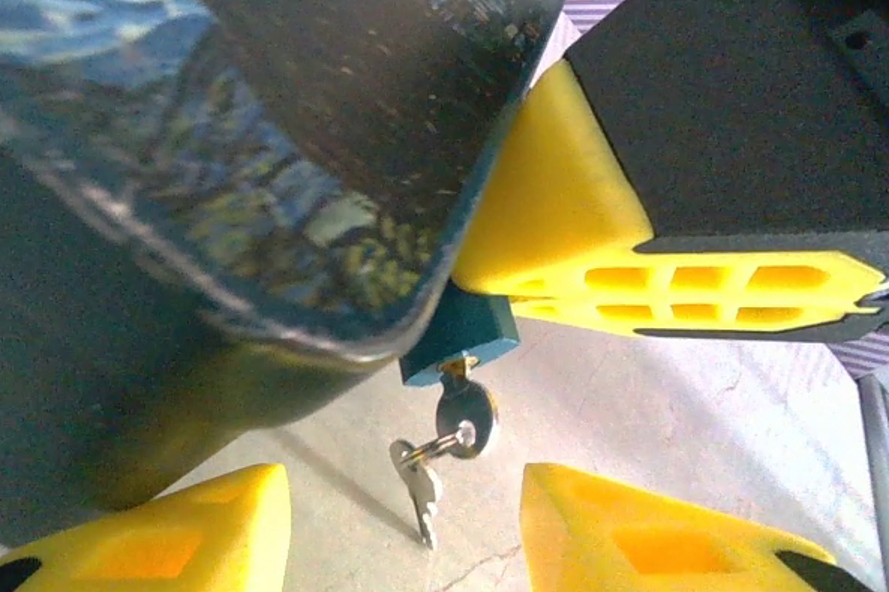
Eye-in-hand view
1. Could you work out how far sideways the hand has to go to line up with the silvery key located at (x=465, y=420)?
Right 1.0 cm.
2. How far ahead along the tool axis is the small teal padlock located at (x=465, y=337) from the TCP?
1.6 cm.
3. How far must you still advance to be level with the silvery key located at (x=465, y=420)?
1.2 cm.
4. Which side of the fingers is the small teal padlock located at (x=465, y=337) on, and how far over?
Right 1.0 cm.
